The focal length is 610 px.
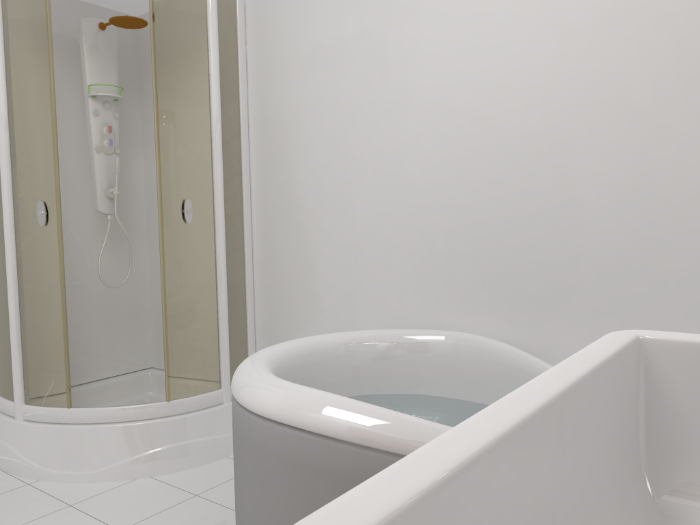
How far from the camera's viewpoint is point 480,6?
2.18 metres

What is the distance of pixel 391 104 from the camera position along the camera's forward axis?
2430mm

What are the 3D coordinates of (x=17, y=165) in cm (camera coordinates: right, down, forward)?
(-138, -40, 252)

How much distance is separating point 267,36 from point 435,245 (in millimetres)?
1295

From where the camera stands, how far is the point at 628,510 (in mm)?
636

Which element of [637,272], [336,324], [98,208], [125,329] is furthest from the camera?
[125,329]

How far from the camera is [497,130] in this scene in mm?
2168

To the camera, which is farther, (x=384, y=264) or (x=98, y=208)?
(x=98, y=208)

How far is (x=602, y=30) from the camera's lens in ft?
6.35

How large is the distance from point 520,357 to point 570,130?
77cm

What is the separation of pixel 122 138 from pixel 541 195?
2320mm

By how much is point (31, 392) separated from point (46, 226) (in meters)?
0.71

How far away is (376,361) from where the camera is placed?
2210mm

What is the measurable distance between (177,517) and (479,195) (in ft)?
5.29

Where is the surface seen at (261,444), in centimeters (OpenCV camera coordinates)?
(-22, 46, 152)

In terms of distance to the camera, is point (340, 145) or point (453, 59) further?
point (340, 145)

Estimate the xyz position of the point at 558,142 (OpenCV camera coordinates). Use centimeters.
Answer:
(70, -40, 204)

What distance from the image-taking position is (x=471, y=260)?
7.43 ft

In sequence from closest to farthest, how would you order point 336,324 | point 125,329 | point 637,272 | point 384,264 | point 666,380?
1. point 666,380
2. point 637,272
3. point 384,264
4. point 336,324
5. point 125,329

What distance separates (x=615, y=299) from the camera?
1.97m

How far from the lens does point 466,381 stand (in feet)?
6.99

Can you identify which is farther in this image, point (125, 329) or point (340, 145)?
point (125, 329)

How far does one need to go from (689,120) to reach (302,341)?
55.0 inches
